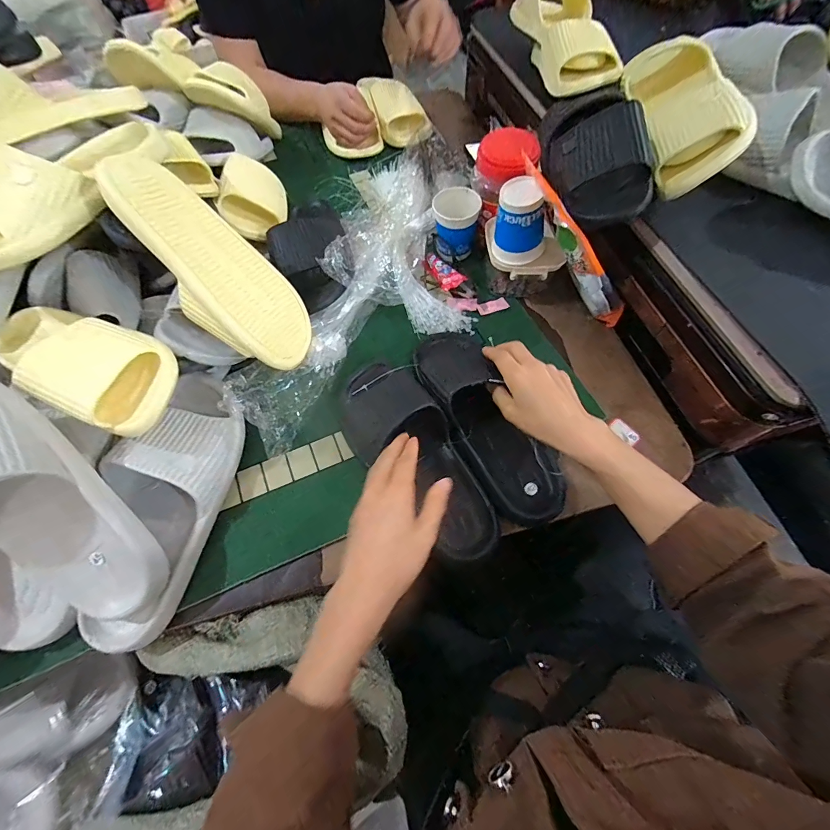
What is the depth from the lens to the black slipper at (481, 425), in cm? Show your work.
Edges: (435, 335), (553, 520)
Real size across the line of sight ~ 26.2 cm
Size in the image = sqrt((553 - 435)**2 + (520 - 335)**2) = 219 px
Focal length ~ 370 px
Distance from the camera = focal length * real size / size in the image = 370 * 26.2 / 219 = 44.3 cm
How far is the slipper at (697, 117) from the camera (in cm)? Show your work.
Edges: (667, 39), (714, 175)
Real size across the line of sight ~ 19.0 cm
Size in the image = sqrt((714 - 667)**2 + (175 - 39)**2) = 144 px
Distance from the camera = focal length * real size / size in the image = 370 * 19.0 / 144 = 48.8 cm
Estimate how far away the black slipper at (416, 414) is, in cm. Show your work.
Edges: (358, 373), (483, 557)
Real size across the line of sight ~ 25.4 cm
Size in the image = sqrt((483 - 358)**2 + (557 - 373)**2) = 222 px
Distance from the camera = focal length * real size / size in the image = 370 * 25.4 / 222 = 42.3 cm
